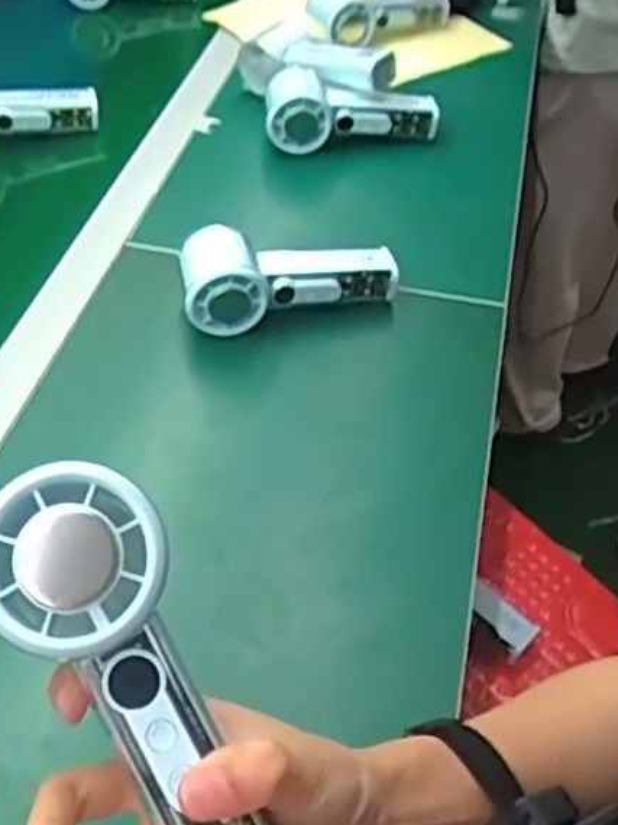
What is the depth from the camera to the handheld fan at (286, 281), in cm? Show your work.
Edge pixels: (179, 262), (396, 293)
Actual span across the line of sight ≈ 15.3 cm
Span in the image = √((396 − 179)² + (293 − 262)²) = 219 px
Focal length ≈ 900 px
Distance = focal length × actual span ÷ span in the image = 900 × 15.3 ÷ 219 = 62.9 cm
